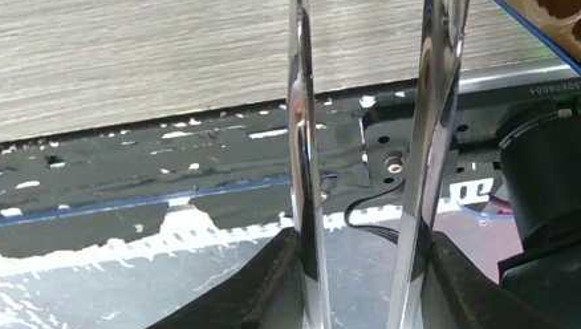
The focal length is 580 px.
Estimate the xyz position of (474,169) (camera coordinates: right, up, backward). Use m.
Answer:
(0.106, -0.003, -0.320)

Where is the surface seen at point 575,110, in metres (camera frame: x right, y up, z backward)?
(0.138, 0.026, -0.263)

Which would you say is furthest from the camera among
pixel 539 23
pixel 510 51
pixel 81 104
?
pixel 81 104

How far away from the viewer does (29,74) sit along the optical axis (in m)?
0.26

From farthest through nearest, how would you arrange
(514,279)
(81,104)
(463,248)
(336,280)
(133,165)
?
(336,280) > (463,248) > (133,165) > (81,104) > (514,279)

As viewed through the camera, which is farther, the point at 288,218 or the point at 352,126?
the point at 288,218

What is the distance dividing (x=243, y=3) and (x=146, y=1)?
3.6cm

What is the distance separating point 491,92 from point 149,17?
0.16 meters

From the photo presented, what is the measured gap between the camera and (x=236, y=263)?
1.371 feet

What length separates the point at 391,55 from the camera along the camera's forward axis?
25.2cm

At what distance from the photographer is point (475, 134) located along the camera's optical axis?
29.1 cm

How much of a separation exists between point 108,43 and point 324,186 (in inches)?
5.57

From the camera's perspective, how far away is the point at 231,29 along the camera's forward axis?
23.9cm

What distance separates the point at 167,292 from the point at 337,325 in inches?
6.77

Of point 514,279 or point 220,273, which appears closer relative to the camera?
point 514,279

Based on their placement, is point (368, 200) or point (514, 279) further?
point (368, 200)

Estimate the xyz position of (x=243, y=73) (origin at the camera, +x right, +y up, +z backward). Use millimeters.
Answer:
(-20, 40, -260)

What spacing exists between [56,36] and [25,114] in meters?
0.06

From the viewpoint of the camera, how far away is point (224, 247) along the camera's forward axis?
15.51 inches

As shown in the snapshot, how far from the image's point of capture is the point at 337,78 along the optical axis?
0.870 feet

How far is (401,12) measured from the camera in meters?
0.23

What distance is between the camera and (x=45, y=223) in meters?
0.36

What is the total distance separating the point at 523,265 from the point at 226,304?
17.5 centimetres
